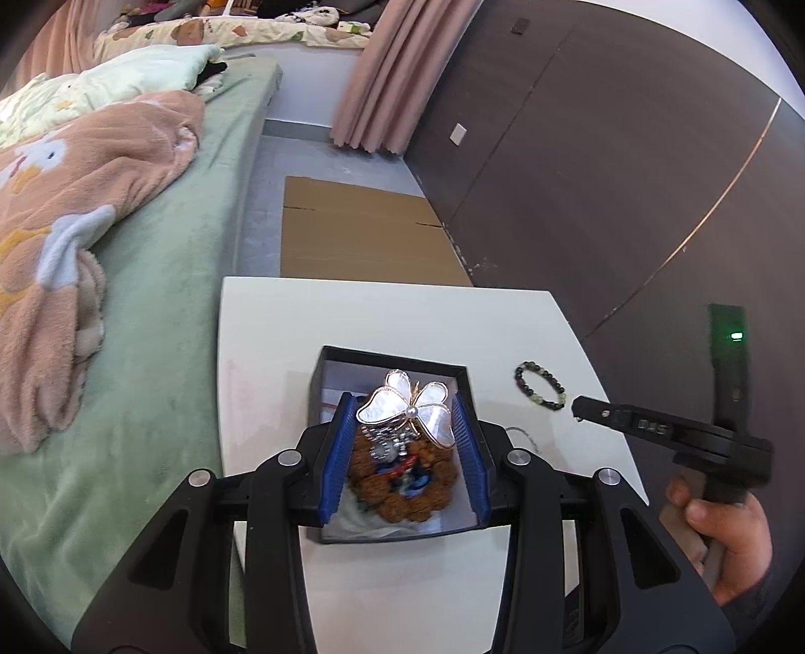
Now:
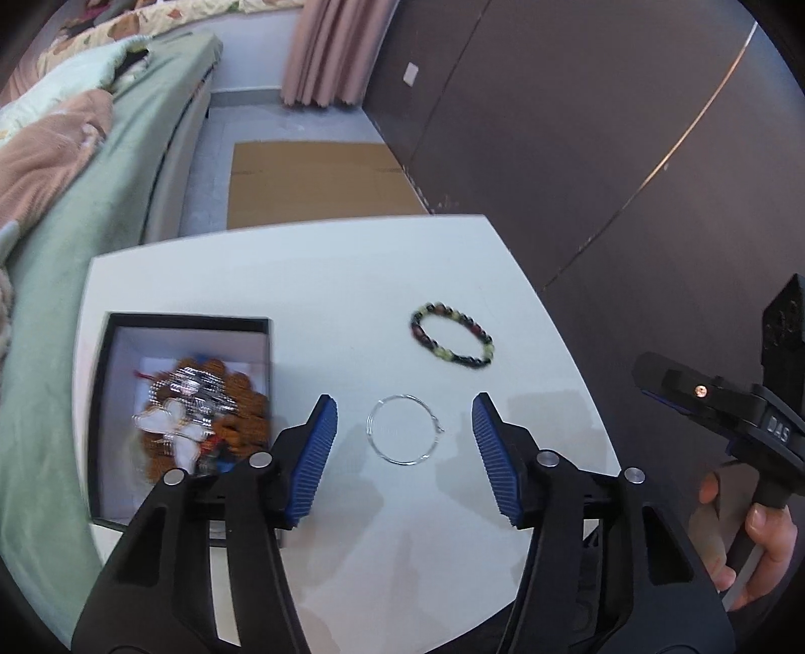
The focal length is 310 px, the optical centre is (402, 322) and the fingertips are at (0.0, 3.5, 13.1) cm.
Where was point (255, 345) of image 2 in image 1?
[444, 386]
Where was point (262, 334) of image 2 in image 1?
[453, 378]
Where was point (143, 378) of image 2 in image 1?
[325, 407]
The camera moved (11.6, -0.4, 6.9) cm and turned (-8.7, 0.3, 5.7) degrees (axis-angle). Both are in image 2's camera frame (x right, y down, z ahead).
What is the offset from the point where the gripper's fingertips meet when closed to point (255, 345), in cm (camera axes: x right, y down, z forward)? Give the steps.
Match in image 1: (444, 386)
Lens distortion: small
With the camera's turn undone = (444, 386) rotated by (8.7, -0.3, -5.7) degrees = (445, 334)
Shift in x = 445 − 255 = 190 px
Pixels from centre = 445 − 402 = 43 px
Depth = (focal length × move right − pixels from centre × move ahead) / shift = (310 × 11.6 − 43 × 6.9) / 190 = (3596 − 296.7) / 190 = 3299.3 / 190 = 17.4 cm
Right of the camera ≈ -9.0 cm
Down from the camera ≈ 1.4 cm
From the fingertips = (right, down, depth) − fingertips = (-9.0, 1.4, 17.4) − (0.0, 3.5, 13.1) = (-9.0, -2.1, 4.3) cm
Between the fingers? no
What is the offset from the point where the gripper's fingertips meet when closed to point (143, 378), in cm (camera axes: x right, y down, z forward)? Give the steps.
Match in image 1: (325, 407)
Lens distortion: too large to triangulate
Depth by eye ≈ 15.3 cm
Right of the camera ≈ -17.7 cm
Down from the camera ≈ 3.8 cm
From the fingertips = (right, down, depth) − fingertips = (-17.7, 3.8, 15.3) − (0.0, 3.5, 13.1) = (-17.7, 0.3, 2.2) cm
Between the fingers? no
